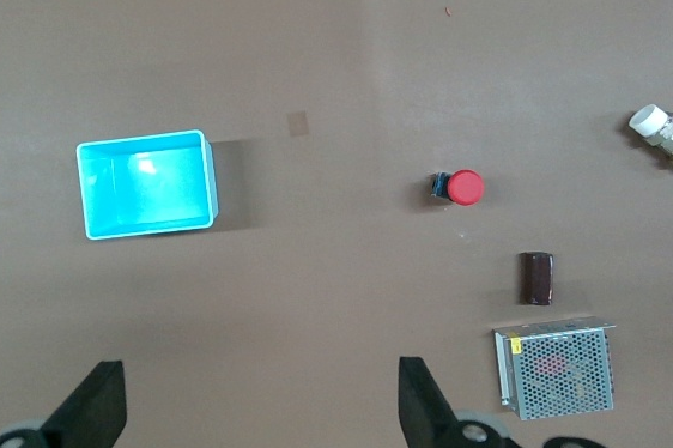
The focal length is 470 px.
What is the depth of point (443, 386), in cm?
58.5
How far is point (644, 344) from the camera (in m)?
0.576
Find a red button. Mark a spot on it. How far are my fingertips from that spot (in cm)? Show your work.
Where the fingertips would meet: at (264, 369), depth ~ 16.4 cm
Red button: at (466, 183), depth ~ 50.2 cm
Forward = object depth - fingertip depth = 50.2 - 16.4 = 33.8 cm
Right of the fingertips ~ 19.8 cm
Down from the fingertips ~ -7.4 cm
Straight-line distance = sqrt(forward**2 + right**2 + down**2) = sqrt(33.8**2 + 19.8**2 + (-7.4)**2) = 39.9 cm
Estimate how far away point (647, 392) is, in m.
0.578
